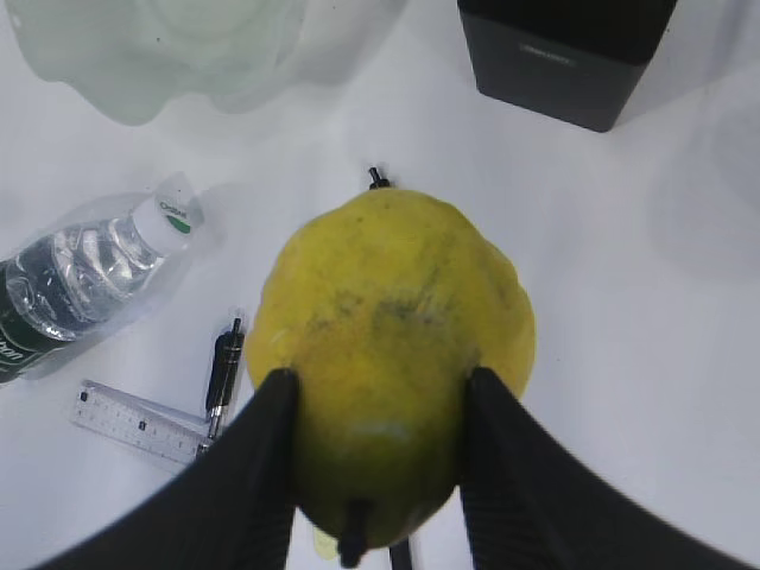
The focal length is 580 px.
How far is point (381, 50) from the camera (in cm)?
34.0
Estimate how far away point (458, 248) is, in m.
0.12
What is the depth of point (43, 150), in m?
0.40
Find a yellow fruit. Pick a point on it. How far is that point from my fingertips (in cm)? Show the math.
Where the fingertips would meet: at (376, 384), depth ≈ 12.1 cm
Yellow fruit: at (393, 356), depth ≈ 10.6 cm
Ahead = object depth - fingertip depth = 10.6 - 12.1 = -1.5 cm
Right of the fingertips ≈ 0.3 cm
Down from the fingertips ≈ -0.8 cm
Total distance = √(ahead² + right² + down²) = √((-1.5)² + 0.3² + (-0.8)²) = 1.7 cm
